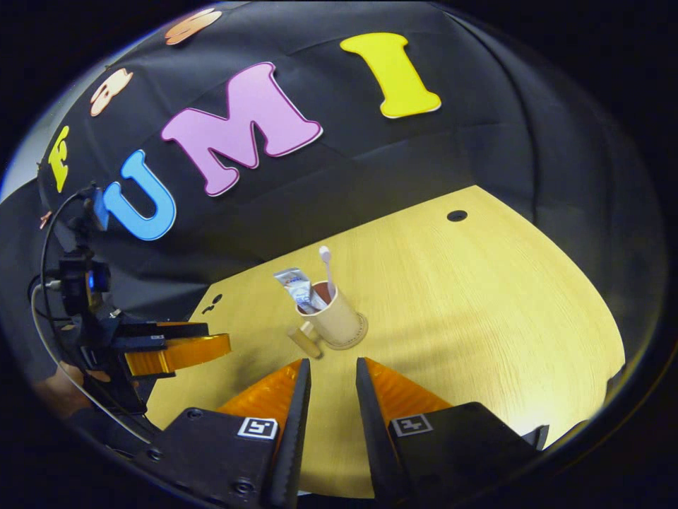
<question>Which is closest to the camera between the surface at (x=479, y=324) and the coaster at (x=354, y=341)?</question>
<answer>The surface at (x=479, y=324).</answer>
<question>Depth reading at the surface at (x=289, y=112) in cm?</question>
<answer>42.8 centimetres.</answer>
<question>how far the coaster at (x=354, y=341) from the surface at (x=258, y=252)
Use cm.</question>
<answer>49.2 centimetres.</answer>
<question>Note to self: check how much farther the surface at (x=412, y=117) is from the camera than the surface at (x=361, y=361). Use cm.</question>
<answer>31.0 centimetres.</answer>
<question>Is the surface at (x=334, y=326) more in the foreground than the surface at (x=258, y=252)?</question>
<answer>Yes.</answer>
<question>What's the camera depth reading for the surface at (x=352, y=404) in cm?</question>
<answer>26.2 centimetres.</answer>
